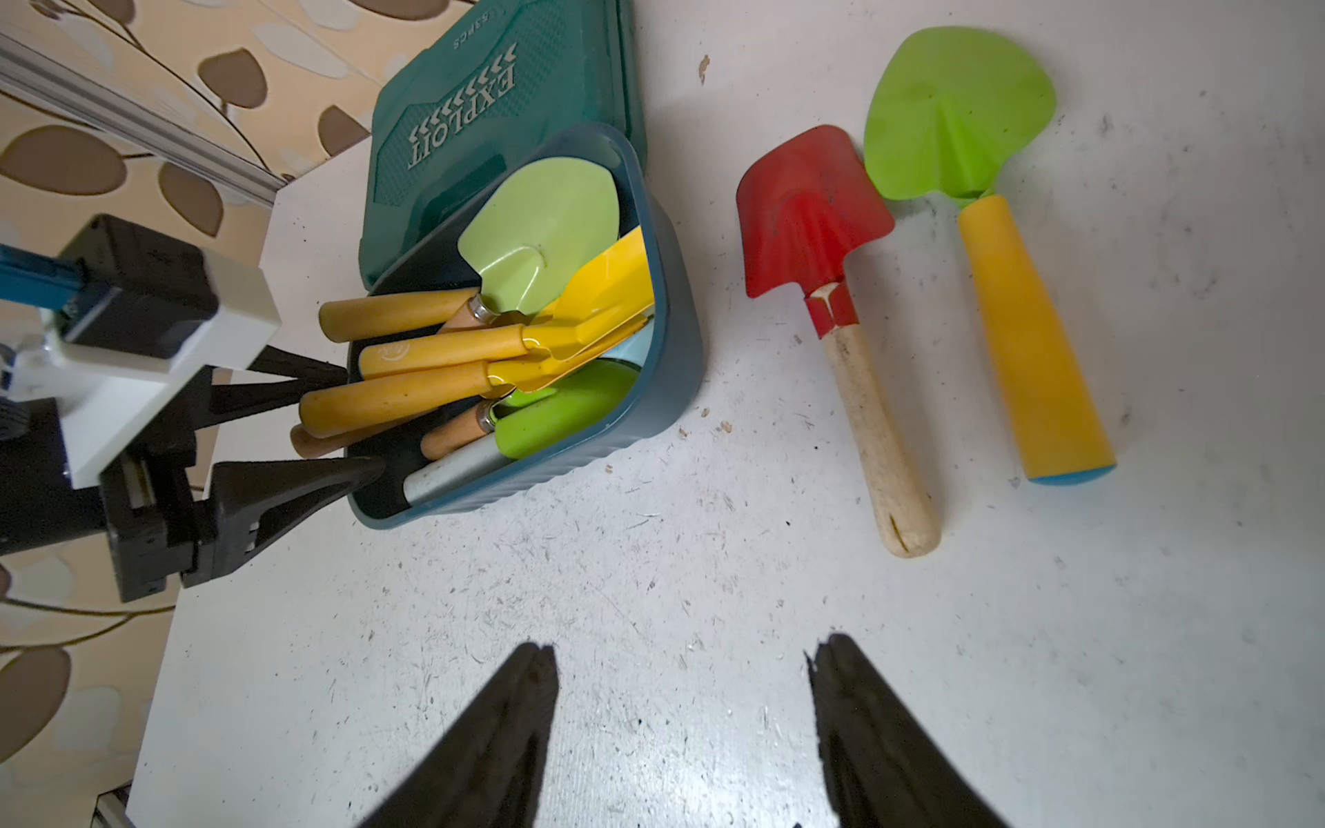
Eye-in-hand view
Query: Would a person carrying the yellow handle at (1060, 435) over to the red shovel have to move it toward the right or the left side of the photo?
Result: Left.
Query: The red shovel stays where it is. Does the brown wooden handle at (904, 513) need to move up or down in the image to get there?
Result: Up.
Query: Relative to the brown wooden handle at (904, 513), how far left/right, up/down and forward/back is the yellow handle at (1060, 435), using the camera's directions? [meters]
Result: Right by 0.043 m, up by 0.029 m and back by 0.020 m.
